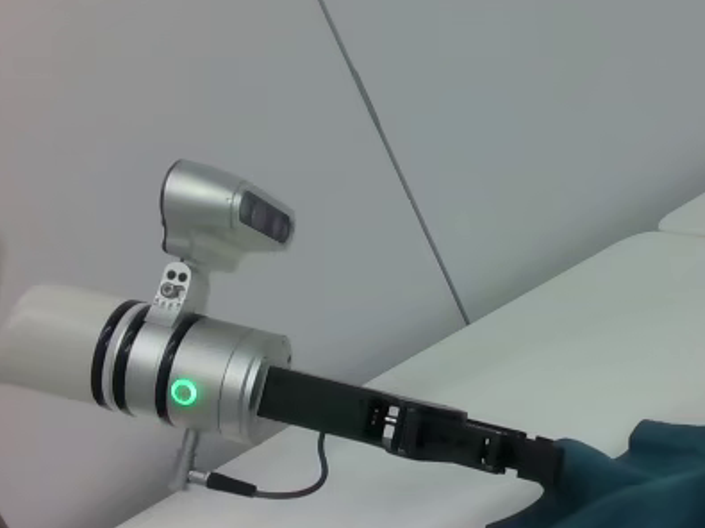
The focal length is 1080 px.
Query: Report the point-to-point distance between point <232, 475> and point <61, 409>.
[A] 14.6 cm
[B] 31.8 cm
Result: [A] 14.6 cm
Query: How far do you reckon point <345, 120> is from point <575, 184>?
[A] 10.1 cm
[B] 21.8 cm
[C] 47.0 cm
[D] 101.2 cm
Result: [B] 21.8 cm
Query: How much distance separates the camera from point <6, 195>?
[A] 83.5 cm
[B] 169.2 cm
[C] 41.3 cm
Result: [A] 83.5 cm
